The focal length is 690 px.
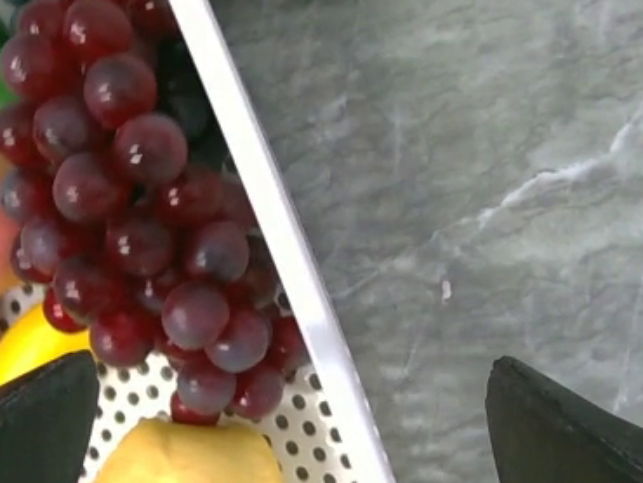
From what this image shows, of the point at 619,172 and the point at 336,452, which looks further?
the point at 336,452

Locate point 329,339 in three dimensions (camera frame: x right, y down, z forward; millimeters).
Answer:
(2, 27, 186)

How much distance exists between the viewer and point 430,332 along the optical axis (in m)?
0.27

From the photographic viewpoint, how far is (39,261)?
21.2 cm

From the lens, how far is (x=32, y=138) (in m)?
0.21

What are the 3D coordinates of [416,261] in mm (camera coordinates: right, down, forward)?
(37, 8, 270)

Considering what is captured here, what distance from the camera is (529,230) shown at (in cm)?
25.8

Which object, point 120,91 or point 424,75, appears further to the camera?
point 424,75

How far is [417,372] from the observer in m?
0.27

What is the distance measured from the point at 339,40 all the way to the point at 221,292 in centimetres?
11.9

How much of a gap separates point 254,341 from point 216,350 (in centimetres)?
1.2

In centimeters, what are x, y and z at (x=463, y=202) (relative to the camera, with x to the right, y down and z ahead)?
(5.4, -1.5, 26.4)

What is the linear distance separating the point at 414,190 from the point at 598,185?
67 mm

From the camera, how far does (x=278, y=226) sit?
18.5 cm

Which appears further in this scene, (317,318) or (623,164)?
(623,164)

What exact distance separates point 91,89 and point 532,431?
0.521 ft

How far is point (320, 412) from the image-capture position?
0.27m

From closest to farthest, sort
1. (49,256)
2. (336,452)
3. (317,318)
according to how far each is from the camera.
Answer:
(317,318) → (49,256) → (336,452)

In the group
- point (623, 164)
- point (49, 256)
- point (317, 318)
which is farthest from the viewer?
point (623, 164)

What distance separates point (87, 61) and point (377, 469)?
0.497ft

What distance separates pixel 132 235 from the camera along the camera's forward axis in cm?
20.4

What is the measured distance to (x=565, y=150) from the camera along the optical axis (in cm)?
25.3

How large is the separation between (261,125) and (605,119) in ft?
0.43
